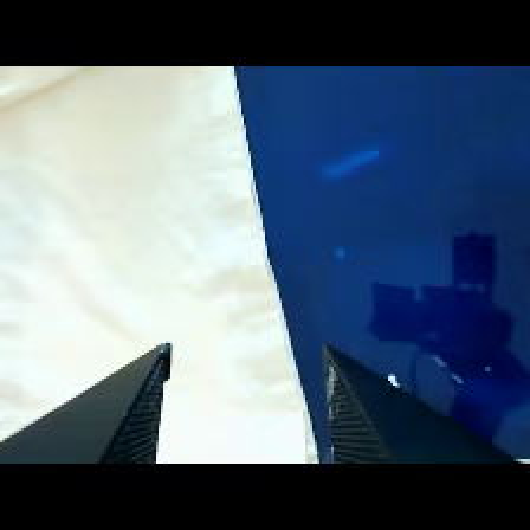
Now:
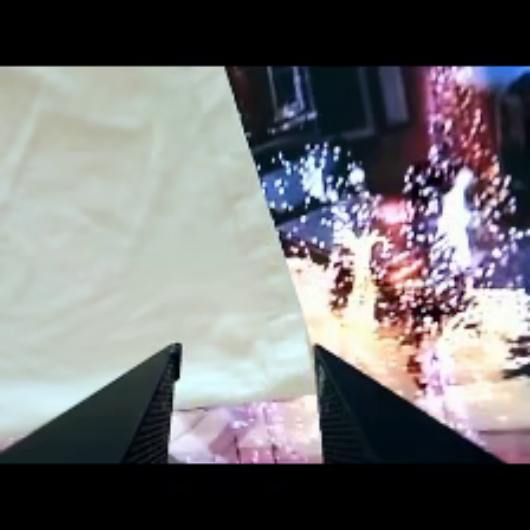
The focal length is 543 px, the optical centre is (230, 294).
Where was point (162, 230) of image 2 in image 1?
[236, 283]
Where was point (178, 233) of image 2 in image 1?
[252, 286]
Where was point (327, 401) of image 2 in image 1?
on the gripper
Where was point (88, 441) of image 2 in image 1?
on the gripper
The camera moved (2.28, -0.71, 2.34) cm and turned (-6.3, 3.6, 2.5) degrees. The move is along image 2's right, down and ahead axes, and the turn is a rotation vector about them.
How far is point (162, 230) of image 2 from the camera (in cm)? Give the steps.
Match in image 1: (236, 283)
Lens distortion: small
With the camera's turn undone = (236, 283) rotated by (6.3, -3.6, -2.5) degrees = (200, 223)
Shift in x = 200 - 162 = 38 px
Pixels from centre = 200 - 230 = -30 px
Depth = (focal length * move right - pixels from centre * move ahead) / shift = (543 * 2.28 - (-30) * 2.34) / 38 = (1238.04 - (-70.2)) / 38 = 1308.24 / 38 = 34.4 cm
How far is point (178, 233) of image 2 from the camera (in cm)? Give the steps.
Match in image 1: (252, 286)
Lens distortion: small
With the camera's turn undone = (252, 286) rotated by (6.3, -3.6, -2.5) degrees = (216, 226)
Shift in x = 216 - 178 = 38 px
Pixels from centre = 216 - 230 = -14 px
Depth = (focal length * move right - pixels from centre * move ahead) / shift = (543 * 2.28 - (-14) * 2.34) / 38 = (1238.04 - (-32.76)) / 38 = 1270.8 / 38 = 33.4 cm
